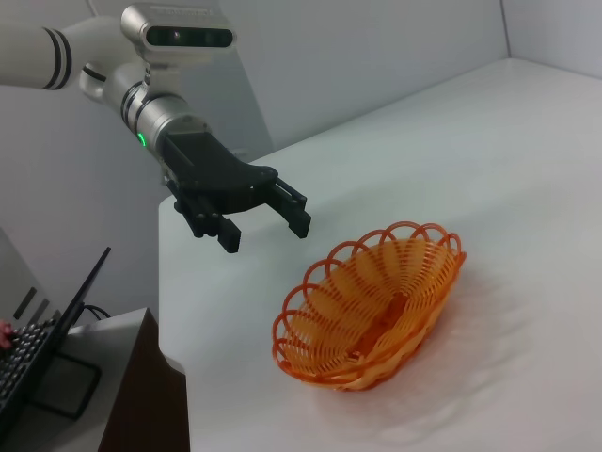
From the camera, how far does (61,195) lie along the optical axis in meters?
1.196

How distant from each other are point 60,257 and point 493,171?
993 mm

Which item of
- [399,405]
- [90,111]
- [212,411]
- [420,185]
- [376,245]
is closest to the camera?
[399,405]

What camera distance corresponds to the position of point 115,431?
869 millimetres

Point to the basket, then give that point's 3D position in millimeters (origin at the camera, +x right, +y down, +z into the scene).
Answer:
[372,305], at (55, 66, 484)

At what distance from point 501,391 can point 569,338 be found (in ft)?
0.203

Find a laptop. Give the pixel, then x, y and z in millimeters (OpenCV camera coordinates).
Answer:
(38, 368), at (-432, 227, 924)

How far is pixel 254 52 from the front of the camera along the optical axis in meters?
0.838

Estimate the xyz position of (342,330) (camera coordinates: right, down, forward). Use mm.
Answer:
(30, 85, 471)

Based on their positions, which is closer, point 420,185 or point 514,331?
point 514,331

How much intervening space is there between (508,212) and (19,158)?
986mm

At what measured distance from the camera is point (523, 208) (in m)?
0.531

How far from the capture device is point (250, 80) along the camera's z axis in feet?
2.813

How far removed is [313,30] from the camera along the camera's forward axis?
32.99 inches

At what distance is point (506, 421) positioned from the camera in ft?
1.131

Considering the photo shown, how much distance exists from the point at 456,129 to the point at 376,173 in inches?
4.97

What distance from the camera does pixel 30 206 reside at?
3.928ft

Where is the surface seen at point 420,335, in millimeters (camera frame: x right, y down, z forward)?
(82, 78, 411)

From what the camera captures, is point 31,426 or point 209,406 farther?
point 31,426
